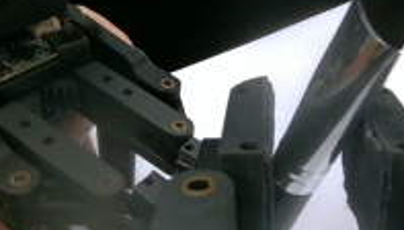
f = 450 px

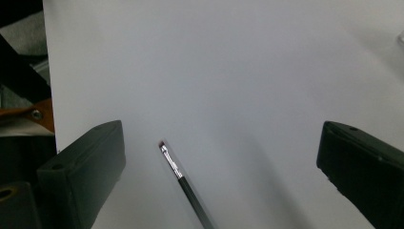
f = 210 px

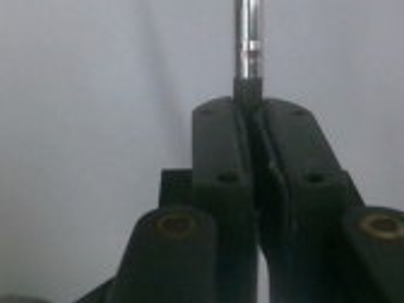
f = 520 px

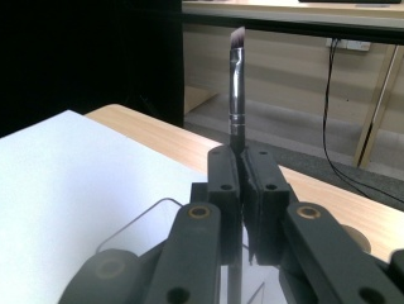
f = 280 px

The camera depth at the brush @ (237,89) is 4.3 in.
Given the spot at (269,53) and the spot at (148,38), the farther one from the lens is the spot at (269,53).
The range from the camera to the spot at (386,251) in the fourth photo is 11.2 in.
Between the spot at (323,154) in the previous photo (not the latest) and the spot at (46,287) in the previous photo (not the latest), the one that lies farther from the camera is the spot at (46,287) in the previous photo (not the latest).
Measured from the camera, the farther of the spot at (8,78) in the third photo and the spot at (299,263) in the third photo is the spot at (8,78) in the third photo.
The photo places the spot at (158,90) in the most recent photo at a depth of 51.7 in.
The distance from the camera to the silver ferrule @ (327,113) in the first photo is 3.1 in.
